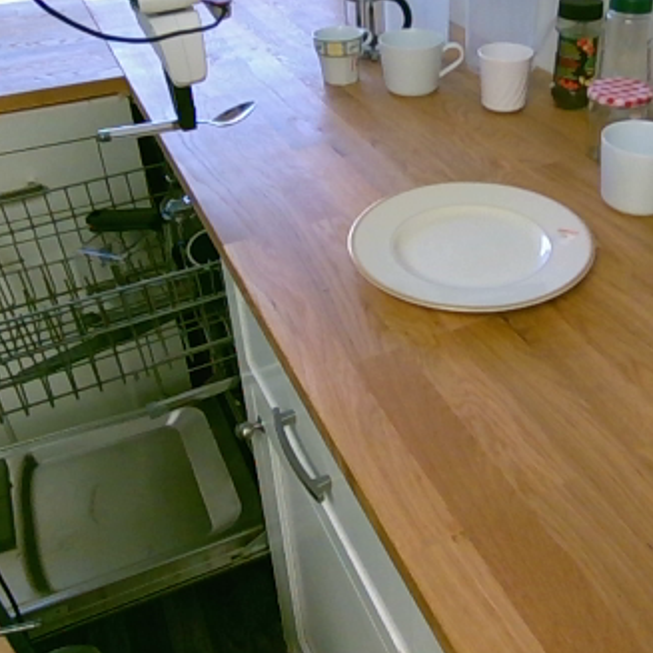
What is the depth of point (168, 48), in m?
0.805
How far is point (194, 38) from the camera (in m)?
0.811
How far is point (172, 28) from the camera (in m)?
0.799
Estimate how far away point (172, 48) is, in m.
0.805
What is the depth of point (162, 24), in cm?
79.5
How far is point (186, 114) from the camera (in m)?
0.944
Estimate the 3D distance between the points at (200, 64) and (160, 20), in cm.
5.8
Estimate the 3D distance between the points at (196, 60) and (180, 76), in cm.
2.4
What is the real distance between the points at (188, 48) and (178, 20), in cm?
2.9
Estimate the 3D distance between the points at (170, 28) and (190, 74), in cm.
5.1
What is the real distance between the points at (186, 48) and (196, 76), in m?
0.032
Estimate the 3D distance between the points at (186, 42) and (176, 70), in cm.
3.2
